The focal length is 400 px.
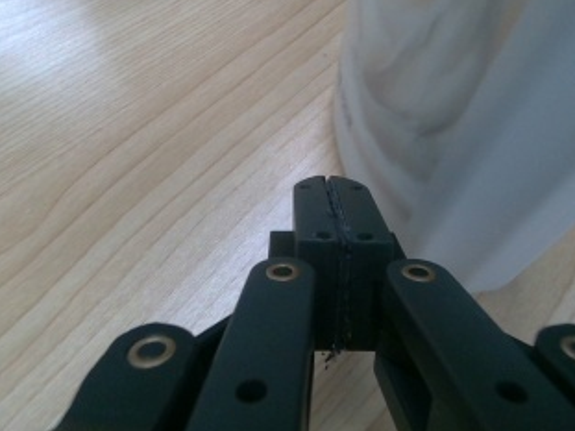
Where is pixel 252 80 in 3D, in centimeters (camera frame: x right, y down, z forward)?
(-1.3, -5.2, 15.5)

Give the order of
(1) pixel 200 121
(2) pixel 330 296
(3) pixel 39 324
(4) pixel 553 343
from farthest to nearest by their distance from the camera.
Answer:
(1) pixel 200 121, (3) pixel 39 324, (2) pixel 330 296, (4) pixel 553 343

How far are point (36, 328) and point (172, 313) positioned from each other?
0.125 feet

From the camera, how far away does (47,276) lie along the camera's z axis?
0.121 metres

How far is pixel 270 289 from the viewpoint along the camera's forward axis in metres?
0.071

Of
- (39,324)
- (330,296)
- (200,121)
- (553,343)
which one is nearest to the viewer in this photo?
(553,343)

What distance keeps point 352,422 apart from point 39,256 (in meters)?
0.103

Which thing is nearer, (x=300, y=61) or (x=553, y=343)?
(x=553, y=343)

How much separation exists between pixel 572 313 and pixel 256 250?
95mm

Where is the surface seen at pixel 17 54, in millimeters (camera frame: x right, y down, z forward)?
(-107, -64, 163)

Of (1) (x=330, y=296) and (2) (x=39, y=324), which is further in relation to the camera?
(2) (x=39, y=324)

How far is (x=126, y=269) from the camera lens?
122mm

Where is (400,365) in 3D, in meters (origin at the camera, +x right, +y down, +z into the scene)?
(0.022, 0.029, 0.076)

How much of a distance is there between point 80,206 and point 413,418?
0.378 ft

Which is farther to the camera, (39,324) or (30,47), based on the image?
(30,47)

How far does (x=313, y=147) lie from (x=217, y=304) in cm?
6.3

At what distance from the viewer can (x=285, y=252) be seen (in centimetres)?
9.3

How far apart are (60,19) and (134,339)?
16.6 cm

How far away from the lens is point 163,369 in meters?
0.057

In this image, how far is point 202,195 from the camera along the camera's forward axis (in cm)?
13.3

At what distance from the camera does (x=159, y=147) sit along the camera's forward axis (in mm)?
141

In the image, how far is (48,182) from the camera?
135mm

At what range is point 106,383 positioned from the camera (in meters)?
0.055
